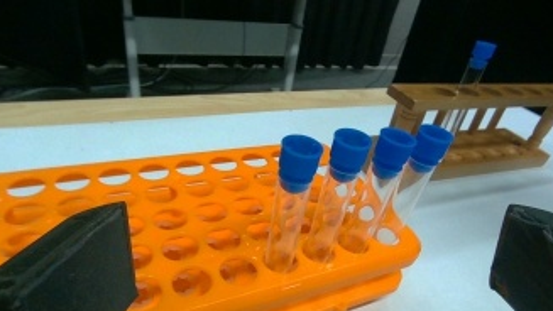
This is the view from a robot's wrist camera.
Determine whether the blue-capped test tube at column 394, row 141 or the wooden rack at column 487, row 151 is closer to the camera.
The blue-capped test tube
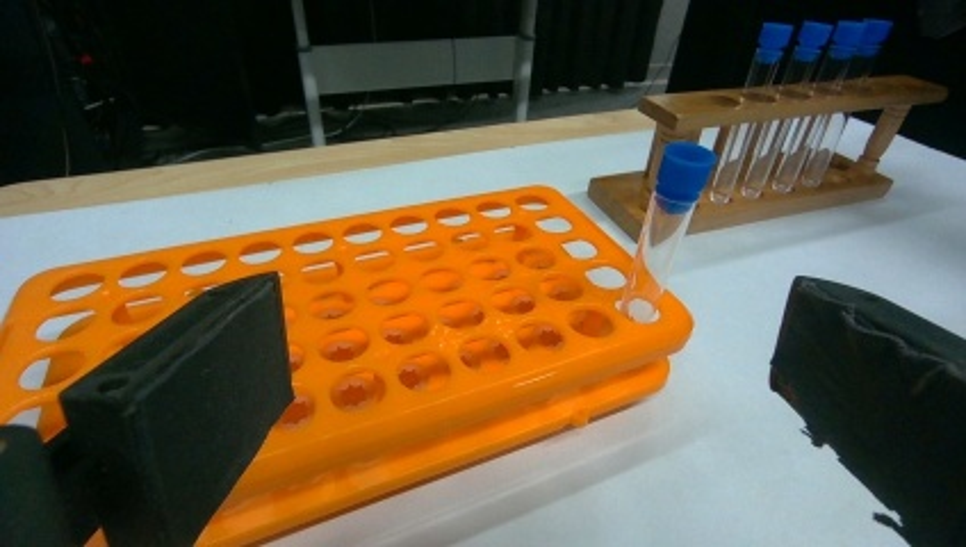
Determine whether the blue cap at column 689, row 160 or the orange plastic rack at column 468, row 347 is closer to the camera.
The blue cap
